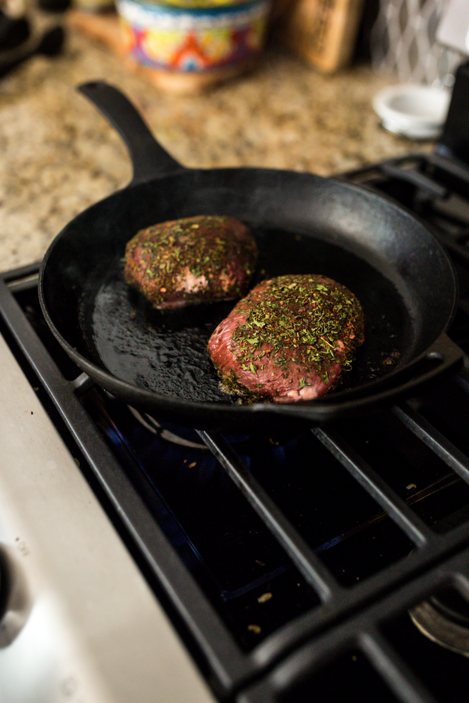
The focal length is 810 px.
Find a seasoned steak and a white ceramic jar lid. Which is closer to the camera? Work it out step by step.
Seasoned steak: at (288, 339), depth ≈ 51.9 cm
White ceramic jar lid: at (412, 110), depth ≈ 81.0 cm
Compare the depths: 51.9 < 81.0
Closer: seasoned steak
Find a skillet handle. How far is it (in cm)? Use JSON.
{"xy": [131, 132], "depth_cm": 62.4}
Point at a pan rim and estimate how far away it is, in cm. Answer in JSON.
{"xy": [254, 406], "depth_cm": 43.3}
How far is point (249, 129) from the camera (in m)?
0.796
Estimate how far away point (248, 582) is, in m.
0.452
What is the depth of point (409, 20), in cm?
85.2
